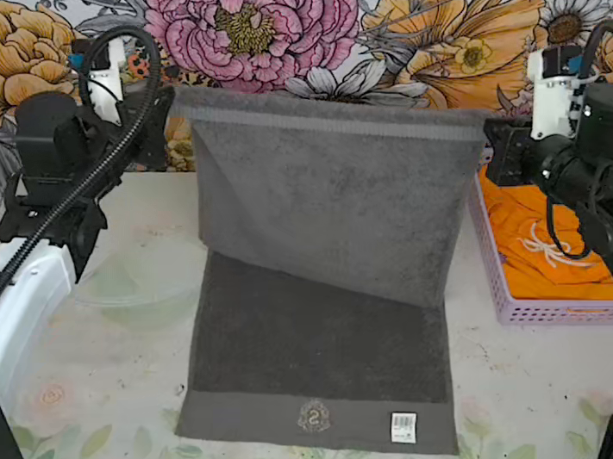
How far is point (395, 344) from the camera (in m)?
1.01
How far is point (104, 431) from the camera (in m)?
0.92
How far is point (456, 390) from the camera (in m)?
0.97
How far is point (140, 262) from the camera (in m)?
1.12
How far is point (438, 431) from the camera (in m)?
0.92
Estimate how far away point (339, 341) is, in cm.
102.5
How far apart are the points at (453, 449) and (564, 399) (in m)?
0.19
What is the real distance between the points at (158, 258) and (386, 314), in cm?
39.8
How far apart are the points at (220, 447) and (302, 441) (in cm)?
11.4
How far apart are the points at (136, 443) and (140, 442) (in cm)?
0.5
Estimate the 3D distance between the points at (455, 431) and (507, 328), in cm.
20.3
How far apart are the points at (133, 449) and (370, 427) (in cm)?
33.2
